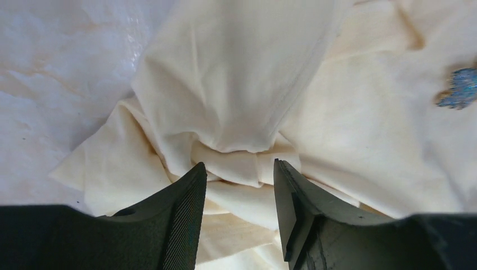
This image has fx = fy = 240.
The distance from the fingertips to the brooch seen at 456,98 is 0.161 metres.
Looking down the gripper's axis, the fingertips are behind the cloth seen at 237,105 by 0.037 metres.
To be in line with the cloth seen at 237,105, the fingertips should slide 0.003 metres left.
